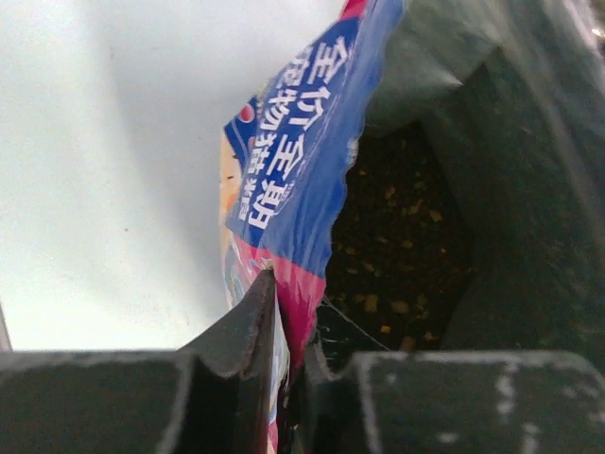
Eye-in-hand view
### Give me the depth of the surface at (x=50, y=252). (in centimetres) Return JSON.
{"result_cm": 39.6}

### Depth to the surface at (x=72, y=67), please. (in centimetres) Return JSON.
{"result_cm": 37.8}

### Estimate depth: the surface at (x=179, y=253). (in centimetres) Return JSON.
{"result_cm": 39.9}

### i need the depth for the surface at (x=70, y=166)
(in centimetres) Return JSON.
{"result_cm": 38.7}

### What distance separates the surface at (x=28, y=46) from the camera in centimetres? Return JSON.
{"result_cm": 37.4}

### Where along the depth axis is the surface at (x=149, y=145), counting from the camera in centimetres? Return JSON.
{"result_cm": 38.7}

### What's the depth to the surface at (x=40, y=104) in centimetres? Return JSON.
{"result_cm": 38.0}

